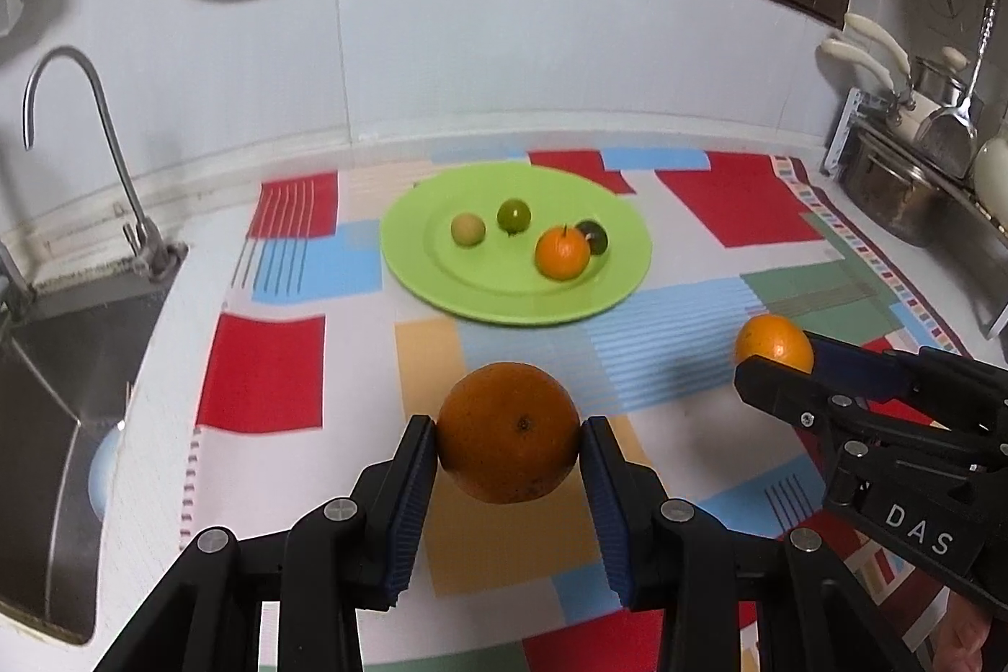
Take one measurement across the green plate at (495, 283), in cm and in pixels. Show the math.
Real span ≈ 21.5 cm
Opposite edges: (381, 244), (650, 244)
Span in the image = 650 − 381 = 269 px
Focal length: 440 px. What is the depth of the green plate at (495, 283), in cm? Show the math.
Distance from the camera = focal length × real span ÷ span in the image = 440 × 21.5 ÷ 269 = 35.2 cm
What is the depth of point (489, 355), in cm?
28.1
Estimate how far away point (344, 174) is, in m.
0.415
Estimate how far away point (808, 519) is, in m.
0.198
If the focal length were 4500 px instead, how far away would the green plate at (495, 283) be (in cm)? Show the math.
Distance from the camera = focal length × real span ÷ span in the image = 4500 × 21.5 ÷ 269 = 359.7 cm
